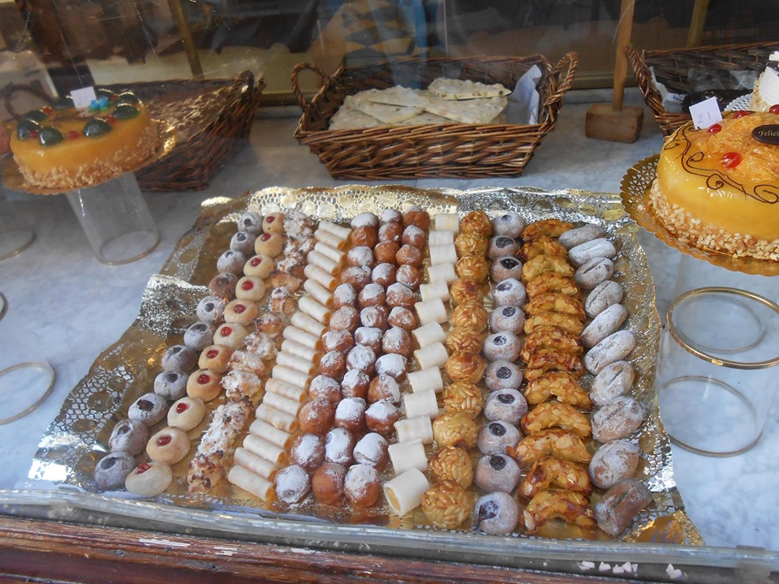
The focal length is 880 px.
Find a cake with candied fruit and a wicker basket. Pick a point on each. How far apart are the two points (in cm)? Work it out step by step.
Cake with candied fruit: pixel (83, 140), depth ≈ 110.1 cm
Wicker basket: pixel (430, 138), depth ≈ 122.6 cm
Difference in the image plane ≈ 44.0 cm
Depth difference = 122.6 − 110.1 = 12.5 cm
Straight-line distance = √(difference in the image plane² + depth difference²) = √(44.0² + 12.5²) = 45.7 cm
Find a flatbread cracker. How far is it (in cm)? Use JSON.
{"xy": [465, 89], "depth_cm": 132.0}
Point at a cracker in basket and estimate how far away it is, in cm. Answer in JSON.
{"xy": [468, 109], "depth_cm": 128.6}
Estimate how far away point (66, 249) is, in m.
1.25
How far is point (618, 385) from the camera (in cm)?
93.6
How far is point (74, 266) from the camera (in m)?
1.24
